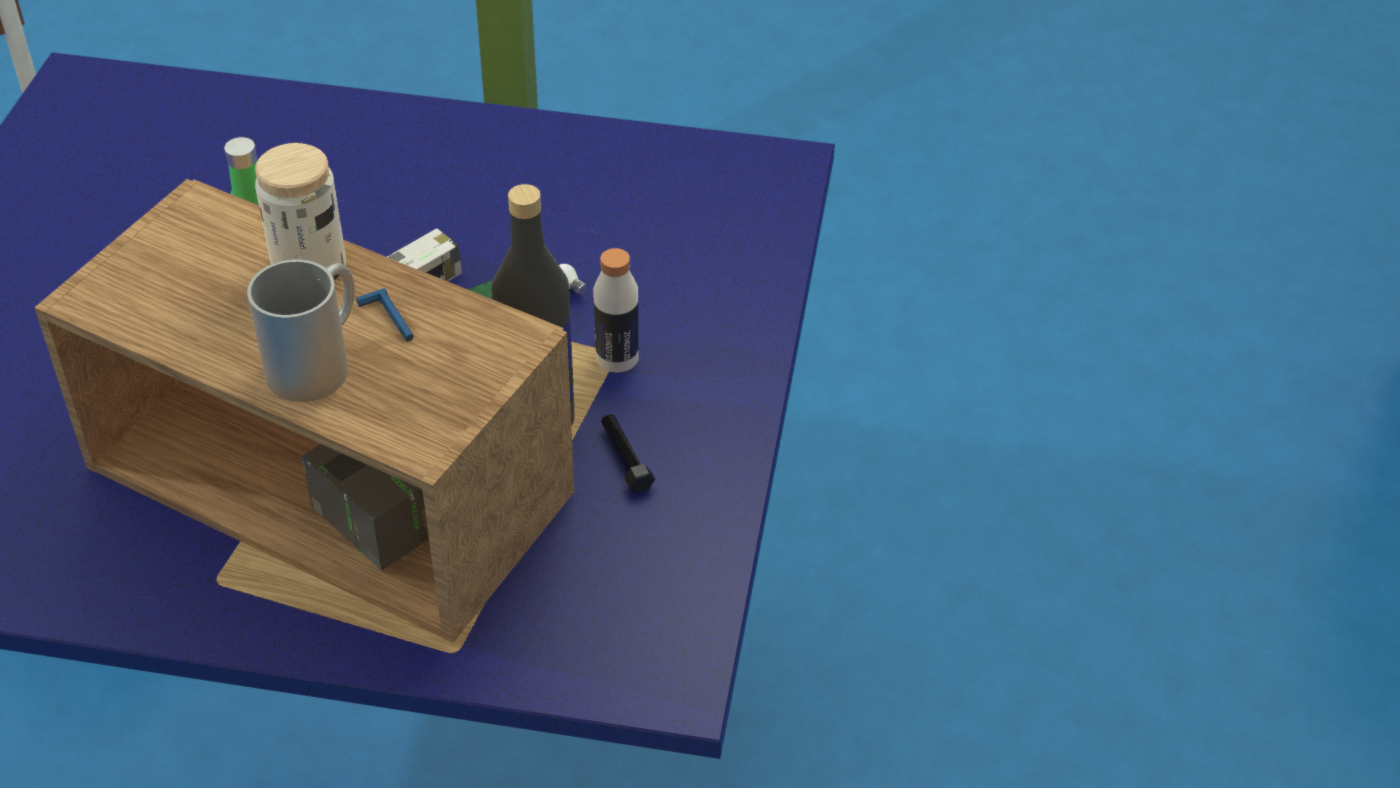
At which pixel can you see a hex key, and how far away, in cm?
(389, 309), 174.1 cm

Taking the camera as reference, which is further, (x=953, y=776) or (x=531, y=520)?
(x=953, y=776)

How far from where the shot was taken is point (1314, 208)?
367.5 centimetres

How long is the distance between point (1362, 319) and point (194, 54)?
2.427 metres

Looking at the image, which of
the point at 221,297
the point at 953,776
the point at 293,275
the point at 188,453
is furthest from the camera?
the point at 953,776

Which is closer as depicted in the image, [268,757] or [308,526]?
[308,526]

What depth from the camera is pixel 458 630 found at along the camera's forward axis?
5.773 ft

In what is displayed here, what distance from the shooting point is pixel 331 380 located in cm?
166.5

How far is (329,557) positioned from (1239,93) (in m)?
2.715

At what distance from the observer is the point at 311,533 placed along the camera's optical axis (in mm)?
1834

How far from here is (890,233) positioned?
3601 millimetres

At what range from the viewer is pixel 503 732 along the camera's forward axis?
2.788 meters

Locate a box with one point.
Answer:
(366,505)

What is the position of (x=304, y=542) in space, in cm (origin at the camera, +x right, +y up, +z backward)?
(-38.6, -14.5, -182.6)

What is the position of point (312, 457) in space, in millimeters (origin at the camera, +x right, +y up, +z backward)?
(-374, -61, -1803)

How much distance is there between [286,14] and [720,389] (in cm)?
242.1

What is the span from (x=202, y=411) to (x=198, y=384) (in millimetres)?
269

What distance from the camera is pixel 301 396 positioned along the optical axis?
65.43 inches

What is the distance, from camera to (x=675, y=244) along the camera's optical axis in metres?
2.164
